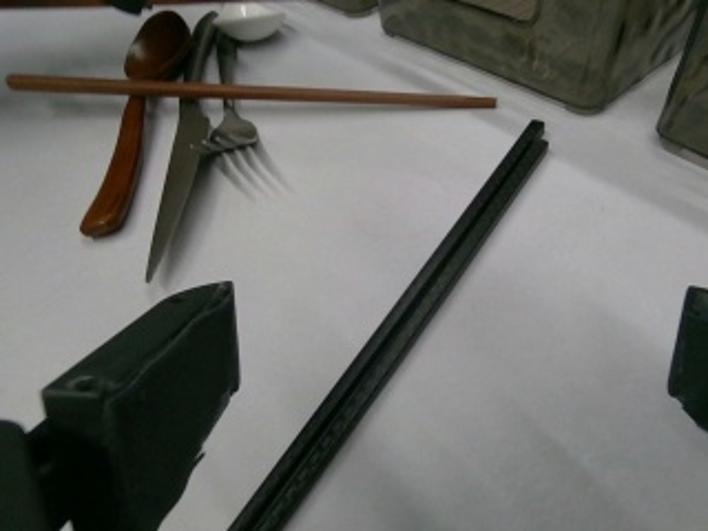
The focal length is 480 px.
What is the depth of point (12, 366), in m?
0.159
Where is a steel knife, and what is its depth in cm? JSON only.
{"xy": [191, 122], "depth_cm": 23.4}
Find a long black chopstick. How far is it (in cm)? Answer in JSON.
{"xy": [299, 470], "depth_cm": 12.5}
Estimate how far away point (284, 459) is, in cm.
12.7
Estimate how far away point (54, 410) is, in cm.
5.2
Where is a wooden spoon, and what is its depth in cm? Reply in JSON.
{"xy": [158, 49], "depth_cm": 27.4}
